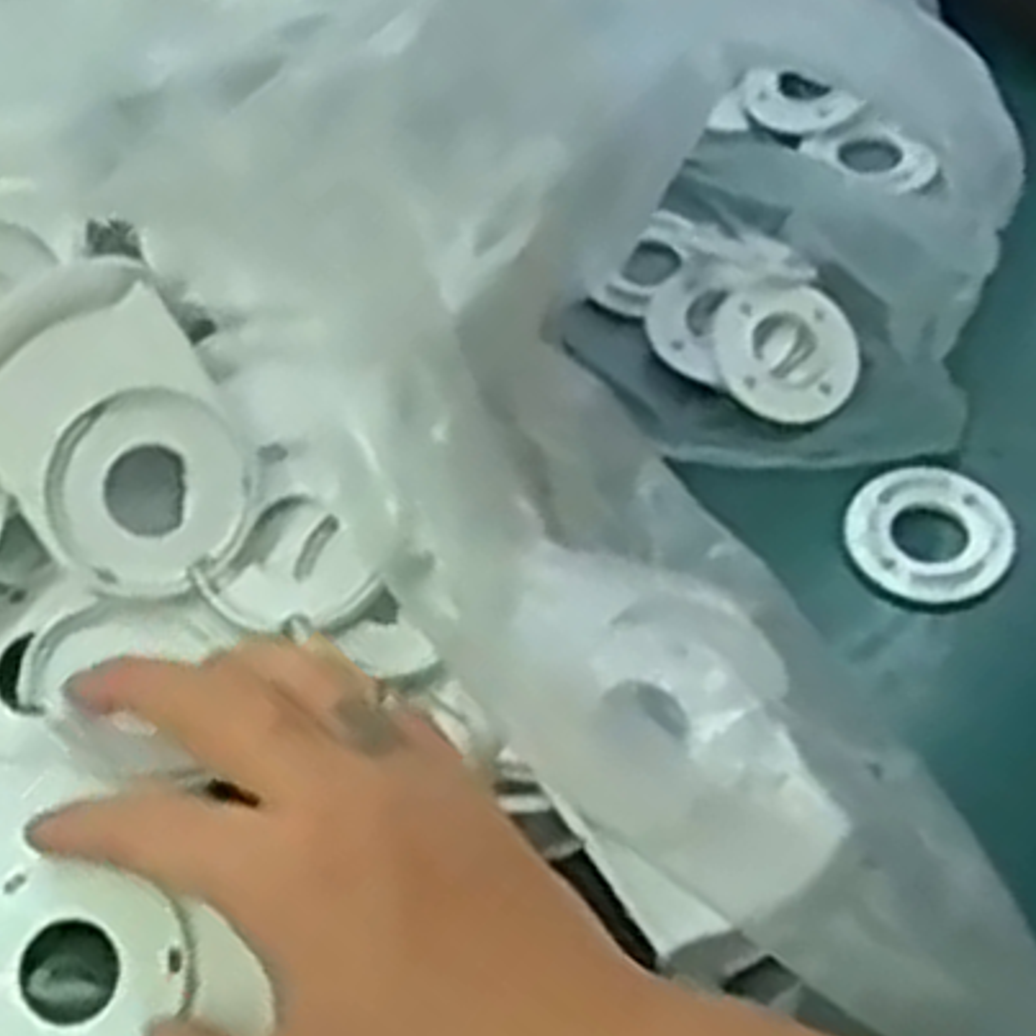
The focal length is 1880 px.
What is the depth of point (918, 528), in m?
0.512
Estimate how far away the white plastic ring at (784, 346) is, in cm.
55.1
